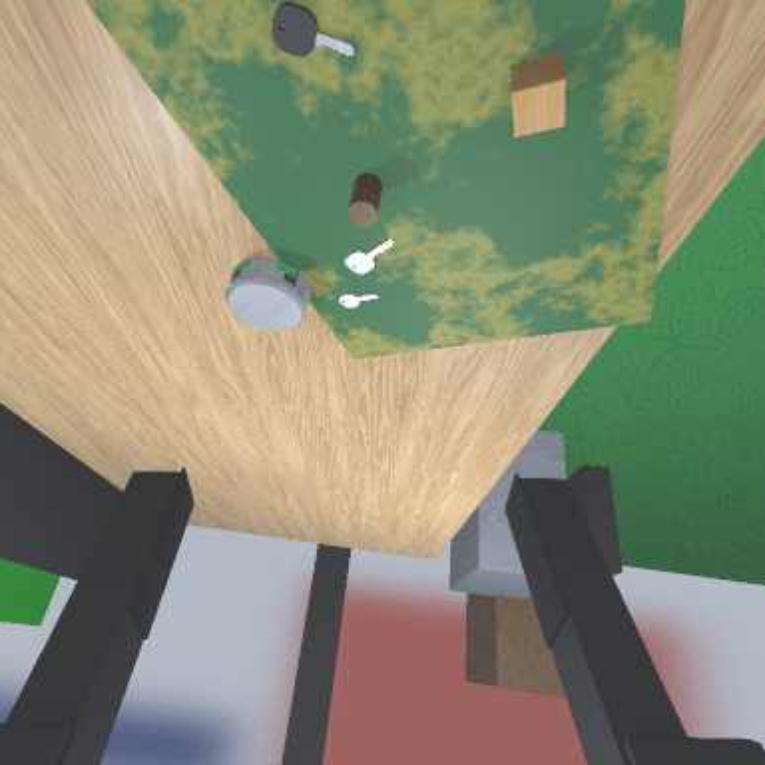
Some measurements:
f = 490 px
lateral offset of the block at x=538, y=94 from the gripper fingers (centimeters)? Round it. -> 11 cm right
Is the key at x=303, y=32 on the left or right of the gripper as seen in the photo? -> Left
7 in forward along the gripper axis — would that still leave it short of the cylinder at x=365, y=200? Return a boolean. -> True
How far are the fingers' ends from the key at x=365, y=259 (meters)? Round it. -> Approximately 0.36 m
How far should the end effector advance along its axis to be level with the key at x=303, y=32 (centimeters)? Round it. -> Approximately 28 cm
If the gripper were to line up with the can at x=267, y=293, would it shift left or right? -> Left
